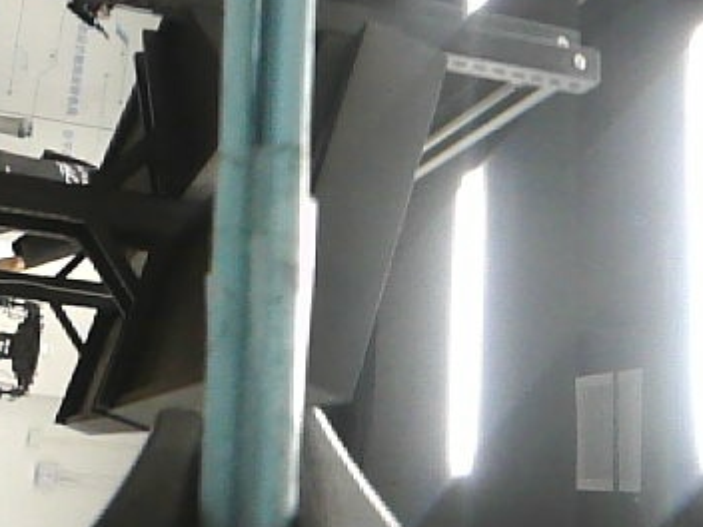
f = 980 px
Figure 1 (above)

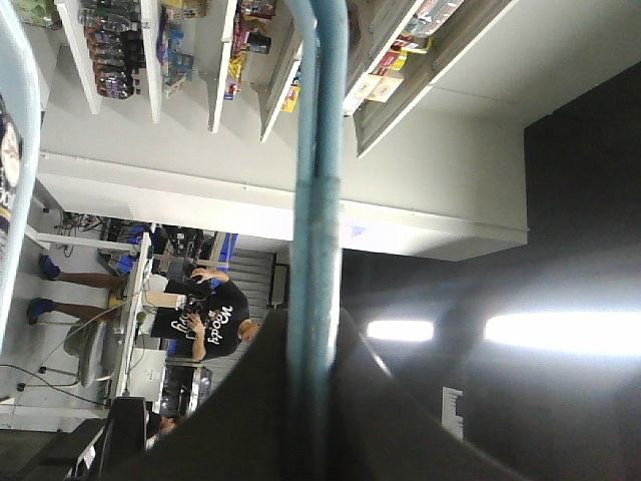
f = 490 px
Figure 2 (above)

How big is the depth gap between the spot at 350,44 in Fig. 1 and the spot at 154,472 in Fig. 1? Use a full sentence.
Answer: Along the optical axis, the spot at 350,44 in Fig. 1 lies beyond the spot at 154,472 in Fig. 1 by 1015 mm.
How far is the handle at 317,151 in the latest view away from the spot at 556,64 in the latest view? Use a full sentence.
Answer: The handle at 317,151 in the latest view and the spot at 556,64 in the latest view are 3053 mm apart.
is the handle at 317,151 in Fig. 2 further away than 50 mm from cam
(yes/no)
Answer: yes
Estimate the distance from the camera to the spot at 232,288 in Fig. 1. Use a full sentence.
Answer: The distance between the lens and the spot at 232,288 in Fig. 1 is 91 mm.
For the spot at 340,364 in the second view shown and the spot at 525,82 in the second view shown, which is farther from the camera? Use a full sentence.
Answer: Between the spot at 340,364 in the second view shown and the spot at 525,82 in the second view shown, the more distant from the lens is the spot at 525,82 in the second view shown.
